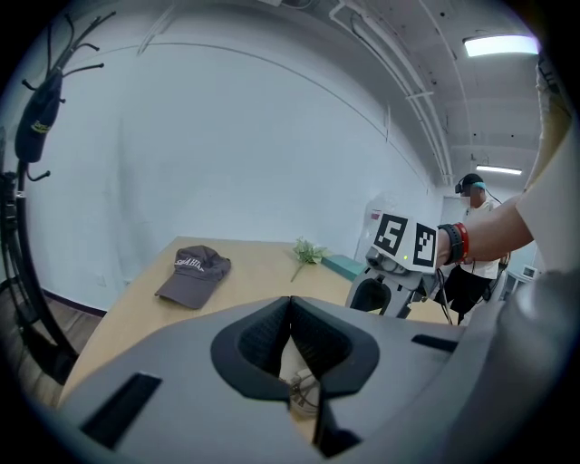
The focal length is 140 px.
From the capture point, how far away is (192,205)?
79.5 centimetres

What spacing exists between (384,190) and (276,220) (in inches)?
65.14

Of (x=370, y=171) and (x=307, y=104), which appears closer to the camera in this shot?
(x=307, y=104)

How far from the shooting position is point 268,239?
1088mm

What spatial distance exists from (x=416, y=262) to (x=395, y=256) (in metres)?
0.027

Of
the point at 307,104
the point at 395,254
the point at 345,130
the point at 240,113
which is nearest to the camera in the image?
the point at 395,254

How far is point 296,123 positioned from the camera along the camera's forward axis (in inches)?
38.57

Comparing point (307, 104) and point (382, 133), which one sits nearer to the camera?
point (307, 104)

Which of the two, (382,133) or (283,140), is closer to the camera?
(283,140)

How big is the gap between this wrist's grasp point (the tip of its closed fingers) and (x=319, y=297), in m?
0.377

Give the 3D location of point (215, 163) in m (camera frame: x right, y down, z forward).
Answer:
(-0.510, -0.449, 0.802)

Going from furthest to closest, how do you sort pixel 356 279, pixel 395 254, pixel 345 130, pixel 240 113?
pixel 345 130 > pixel 240 113 > pixel 356 279 > pixel 395 254

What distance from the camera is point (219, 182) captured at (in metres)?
0.844

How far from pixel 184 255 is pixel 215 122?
924mm

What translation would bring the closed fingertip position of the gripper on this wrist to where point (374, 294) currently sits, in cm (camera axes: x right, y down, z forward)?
(14.9, 6.9, 11.1)

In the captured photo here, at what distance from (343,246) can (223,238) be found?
4.095ft

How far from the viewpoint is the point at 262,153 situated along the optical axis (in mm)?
923

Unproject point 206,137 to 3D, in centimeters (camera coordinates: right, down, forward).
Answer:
(-57.1, -62.6, 73.1)

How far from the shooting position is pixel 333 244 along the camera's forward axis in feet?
4.672

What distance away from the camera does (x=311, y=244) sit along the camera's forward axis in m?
0.724

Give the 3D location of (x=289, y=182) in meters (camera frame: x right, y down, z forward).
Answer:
(-0.012, -0.383, 1.065)

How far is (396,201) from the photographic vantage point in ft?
4.642

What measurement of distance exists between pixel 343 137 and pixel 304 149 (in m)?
0.549

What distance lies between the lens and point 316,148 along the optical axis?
110.7cm

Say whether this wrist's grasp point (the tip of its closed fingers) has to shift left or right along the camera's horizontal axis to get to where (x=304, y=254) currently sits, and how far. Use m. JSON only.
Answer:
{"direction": "right", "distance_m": 0.062}

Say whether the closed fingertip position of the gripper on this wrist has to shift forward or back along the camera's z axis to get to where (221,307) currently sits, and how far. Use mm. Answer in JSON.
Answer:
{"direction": "forward", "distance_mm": 186}

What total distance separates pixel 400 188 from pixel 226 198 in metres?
2.577
